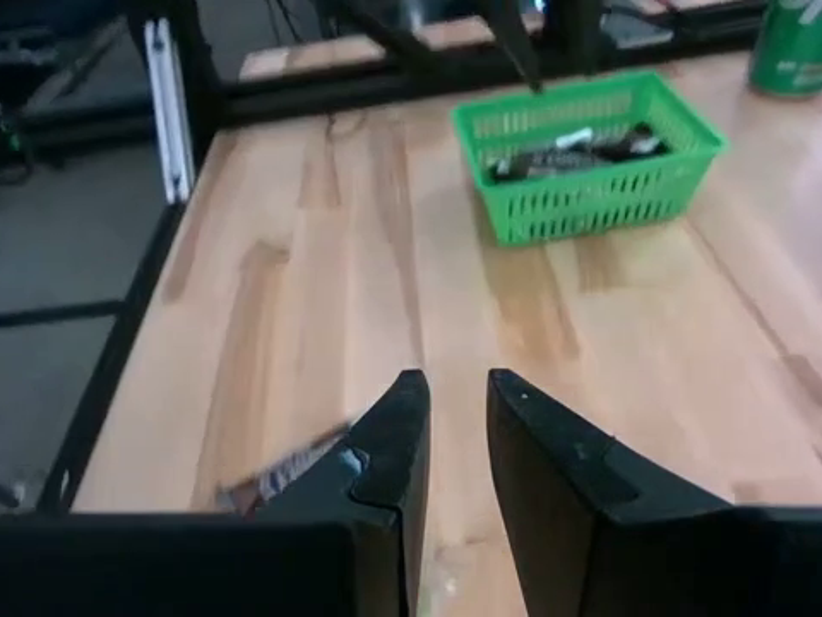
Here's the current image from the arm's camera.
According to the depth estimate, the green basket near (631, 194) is 34.6 centimetres from the camera.
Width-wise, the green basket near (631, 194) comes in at 15.6 centimetres.
